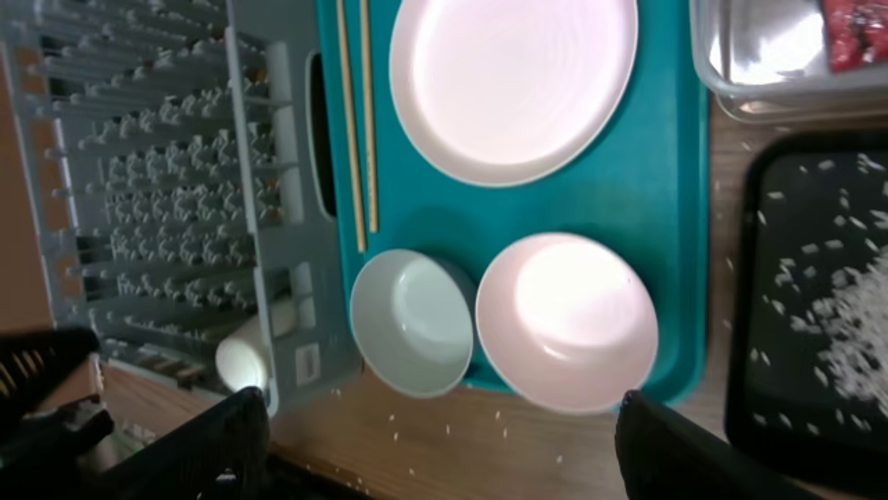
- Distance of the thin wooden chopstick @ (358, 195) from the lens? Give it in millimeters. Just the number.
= 422
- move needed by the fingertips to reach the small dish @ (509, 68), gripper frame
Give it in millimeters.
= right: 50, up: 54, forward: 284
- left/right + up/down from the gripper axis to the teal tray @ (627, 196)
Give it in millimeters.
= right: 125, down: 23
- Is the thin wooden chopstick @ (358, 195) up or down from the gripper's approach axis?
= down
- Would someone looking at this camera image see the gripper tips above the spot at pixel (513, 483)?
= yes
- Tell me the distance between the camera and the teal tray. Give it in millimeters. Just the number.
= 303
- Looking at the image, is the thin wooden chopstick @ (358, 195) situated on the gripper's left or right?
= left
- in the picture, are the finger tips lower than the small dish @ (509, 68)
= yes
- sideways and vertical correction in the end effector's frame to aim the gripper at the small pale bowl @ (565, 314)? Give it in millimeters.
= right: 92, down: 113
